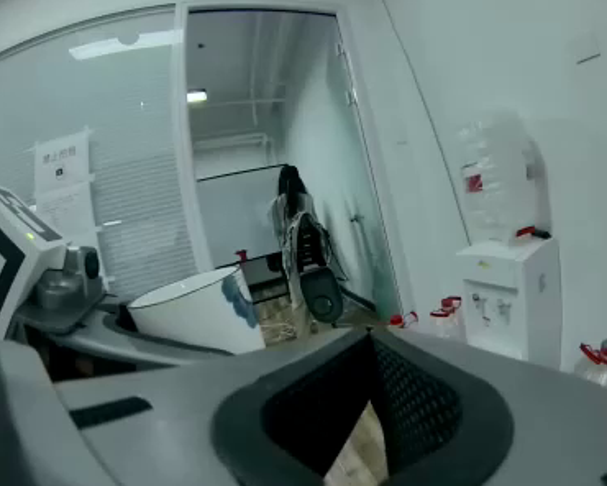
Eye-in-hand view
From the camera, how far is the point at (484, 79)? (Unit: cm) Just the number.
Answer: 68.7
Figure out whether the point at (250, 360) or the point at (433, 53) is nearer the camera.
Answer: point at (250, 360)
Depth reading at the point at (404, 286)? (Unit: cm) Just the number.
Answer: 130.3
